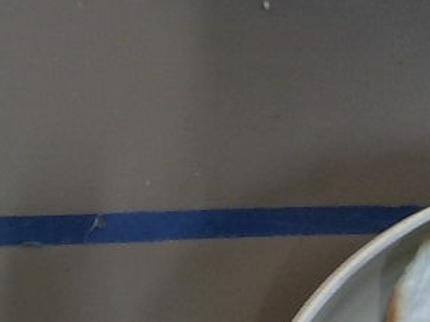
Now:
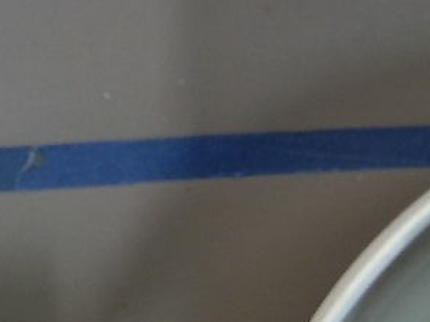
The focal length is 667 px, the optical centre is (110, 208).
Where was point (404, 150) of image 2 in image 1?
[346, 222]
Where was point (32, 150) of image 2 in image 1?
[97, 216]
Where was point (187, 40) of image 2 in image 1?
[201, 147]
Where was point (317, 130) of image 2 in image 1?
[287, 207]
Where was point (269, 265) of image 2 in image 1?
[254, 299]
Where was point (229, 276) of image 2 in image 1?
[227, 307]
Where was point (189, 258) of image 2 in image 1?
[199, 293]
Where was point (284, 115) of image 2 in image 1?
[264, 197]
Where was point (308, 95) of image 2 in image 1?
[281, 184]
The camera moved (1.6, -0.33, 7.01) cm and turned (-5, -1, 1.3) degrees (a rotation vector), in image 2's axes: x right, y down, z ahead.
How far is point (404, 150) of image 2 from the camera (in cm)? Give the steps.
Match in image 1: (346, 222)
Lens distortion: small
With the camera's turn undone = (346, 222) rotated by (5, 1, -1.3) degrees = (359, 158)
Shift in x = 359 - 404 = -45 px
Pixels from centre = 359 - 110 = 249 px
Depth = (focal length × move right - pixels from centre × move ahead) / shift = (667 × 1.6 - 249 × 7.01) / (-45) = (1067.2 - 1745.49) / (-45) = -678.29 / (-45) = 15.1 cm
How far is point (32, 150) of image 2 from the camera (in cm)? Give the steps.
Match in image 1: (97, 216)
Lens distortion: small
With the camera's turn undone = (97, 216) rotated by (5, 1, -1.3) degrees = (108, 158)
Shift in x = 108 - 32 = 76 px
Pixels from centre = 108 - 110 = -2 px
Depth = (focal length × move right - pixels from centre × move ahead) / shift = (667 × 1.6 - (-2) × 7.01) / 76 = (1067.2 - (-14.02)) / 76 = 1081.22 / 76 = 14.2 cm
